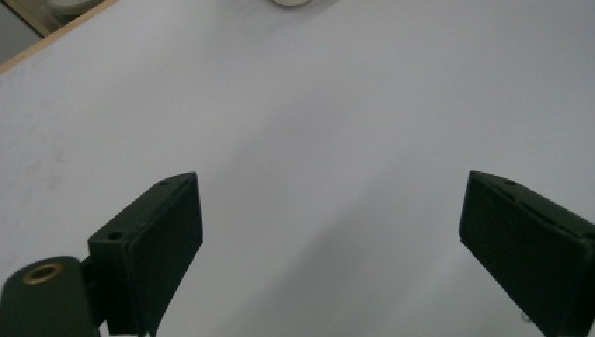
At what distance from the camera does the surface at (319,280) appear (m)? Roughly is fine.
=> About 0.15m from the camera.
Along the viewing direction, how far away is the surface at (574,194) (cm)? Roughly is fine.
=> Estimated at 14cm.
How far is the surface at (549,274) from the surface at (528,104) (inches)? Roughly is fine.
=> Estimated: 5in.
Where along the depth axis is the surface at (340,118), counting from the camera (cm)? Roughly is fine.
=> That's 19cm.
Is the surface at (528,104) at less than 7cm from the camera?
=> no
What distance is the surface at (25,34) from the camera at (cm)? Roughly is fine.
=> It's 103cm away.
